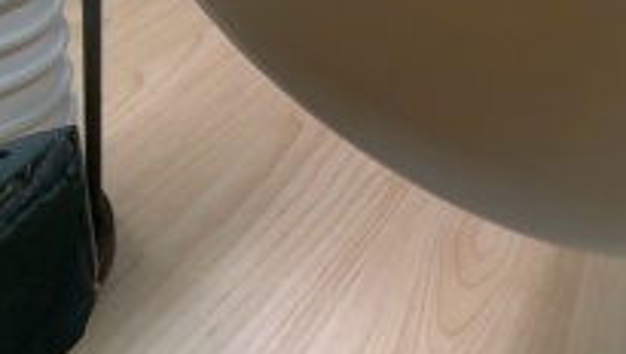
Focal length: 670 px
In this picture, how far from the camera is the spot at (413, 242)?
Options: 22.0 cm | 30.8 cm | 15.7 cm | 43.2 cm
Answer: 30.8 cm
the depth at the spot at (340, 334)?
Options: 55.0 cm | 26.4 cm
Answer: 26.4 cm
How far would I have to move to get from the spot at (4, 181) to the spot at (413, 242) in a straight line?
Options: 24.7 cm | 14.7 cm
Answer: 24.7 cm
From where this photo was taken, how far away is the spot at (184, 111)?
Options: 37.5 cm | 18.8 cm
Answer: 37.5 cm
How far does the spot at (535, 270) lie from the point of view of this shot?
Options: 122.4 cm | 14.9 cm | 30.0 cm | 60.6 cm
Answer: 30.0 cm
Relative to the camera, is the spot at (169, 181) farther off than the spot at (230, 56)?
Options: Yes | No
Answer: No
